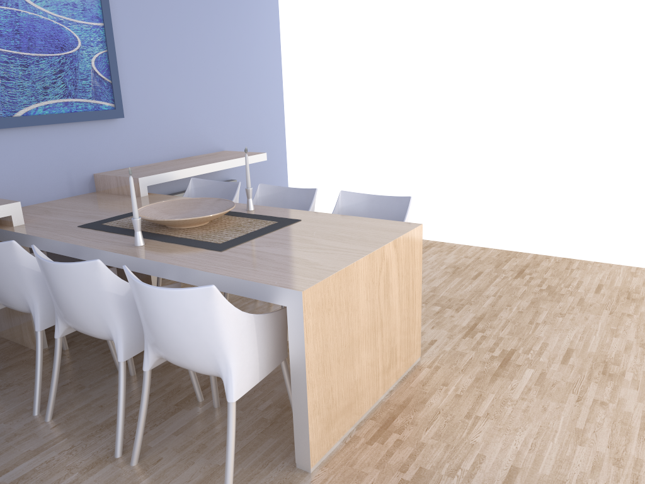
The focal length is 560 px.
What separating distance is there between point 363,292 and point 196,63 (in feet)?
9.71

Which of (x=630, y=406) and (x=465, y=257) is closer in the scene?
(x=630, y=406)

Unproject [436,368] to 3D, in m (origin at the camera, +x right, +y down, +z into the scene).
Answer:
(0.56, 0.63, 2.77)

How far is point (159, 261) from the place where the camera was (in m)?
2.25

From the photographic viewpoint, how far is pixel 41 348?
251 cm

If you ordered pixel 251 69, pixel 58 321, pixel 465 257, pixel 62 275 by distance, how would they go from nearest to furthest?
pixel 62 275, pixel 58 321, pixel 465 257, pixel 251 69

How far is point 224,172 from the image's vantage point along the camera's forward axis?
4851 mm

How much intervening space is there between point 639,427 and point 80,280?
7.47 ft

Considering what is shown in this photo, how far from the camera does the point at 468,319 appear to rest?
3.31m

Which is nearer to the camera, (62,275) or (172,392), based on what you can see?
(62,275)

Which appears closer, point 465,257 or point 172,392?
point 172,392

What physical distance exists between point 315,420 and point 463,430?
25.9 inches

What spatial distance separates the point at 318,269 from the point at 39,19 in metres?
2.48

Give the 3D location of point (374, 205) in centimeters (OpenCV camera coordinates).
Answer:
(29, -20, 311)

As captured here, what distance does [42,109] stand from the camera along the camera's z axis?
3362mm

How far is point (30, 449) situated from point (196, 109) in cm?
293

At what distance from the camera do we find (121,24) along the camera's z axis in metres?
3.82

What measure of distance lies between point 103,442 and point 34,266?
0.81 metres

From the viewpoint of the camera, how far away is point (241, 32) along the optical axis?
4814 millimetres

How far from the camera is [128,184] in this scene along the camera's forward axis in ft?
11.8

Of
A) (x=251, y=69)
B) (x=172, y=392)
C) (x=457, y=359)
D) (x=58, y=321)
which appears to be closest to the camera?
(x=58, y=321)

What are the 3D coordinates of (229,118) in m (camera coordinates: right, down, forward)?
(-0.80, -1.07, 4.82)

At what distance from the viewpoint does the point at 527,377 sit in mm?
2662
